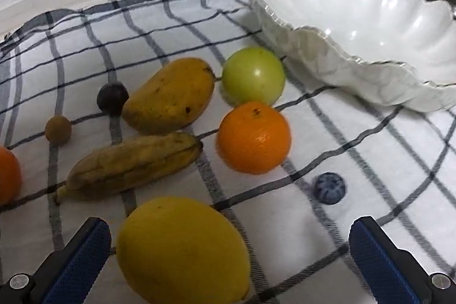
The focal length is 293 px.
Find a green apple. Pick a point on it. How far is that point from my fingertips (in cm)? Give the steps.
Where the fingertips would meet: pixel (232, 214), depth ≈ 12.9 cm
Green apple: pixel (253, 76), depth ≈ 20.6 cm
Ahead = object depth − fingertip depth = 20.6 − 12.9 = 7.7 cm
Right of the fingertips ≈ 1.6 cm
Down from the fingertips ≈ -7.7 cm
Total distance = √(ahead² + right² + down²) = √(7.7² + 1.6² + (-7.7)²) = 11.0 cm
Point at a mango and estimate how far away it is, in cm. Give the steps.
Position in the image: (171, 95)
Edges: (136, 130), (209, 67)
Apparent span = √((209 − 136)² + (130 − 67)²) = 96 px
Actual span ≈ 7.1 cm
Distance = focal length × actual span / apparent span = 293 × 7.1 / 96 = 21.7 cm
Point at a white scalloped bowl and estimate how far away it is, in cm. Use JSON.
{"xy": [368, 74], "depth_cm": 18.6}
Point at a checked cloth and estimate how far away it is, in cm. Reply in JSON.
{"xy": [391, 187], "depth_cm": 18.3}
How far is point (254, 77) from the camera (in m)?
0.206
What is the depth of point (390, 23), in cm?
34.0
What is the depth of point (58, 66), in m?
0.280
